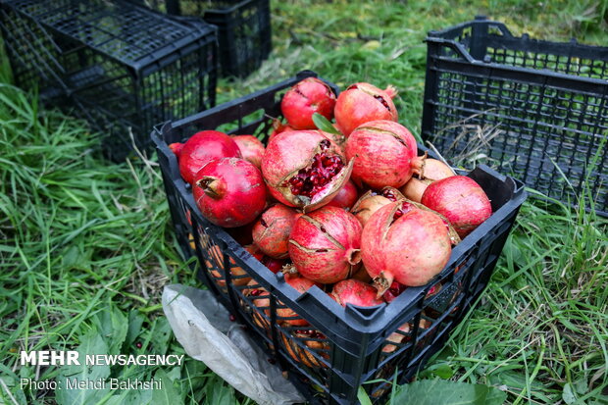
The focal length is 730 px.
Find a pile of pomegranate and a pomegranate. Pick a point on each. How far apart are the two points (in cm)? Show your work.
Pile of pomegranate: pixel (334, 198), depth ≈ 85.3 cm
Pomegranate: pixel (304, 169), depth ≈ 79.9 cm
Gap across the image ≈ 4.8 cm
Depth gap = 85.3 - 79.9 = 5.4 cm
Straight-line distance = √(gap across the image² + depth gap²) = √(4.8² + 5.4²) = 7.2 cm
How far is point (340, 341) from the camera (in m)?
0.701
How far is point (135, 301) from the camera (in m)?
1.014
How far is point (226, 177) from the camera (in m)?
0.793
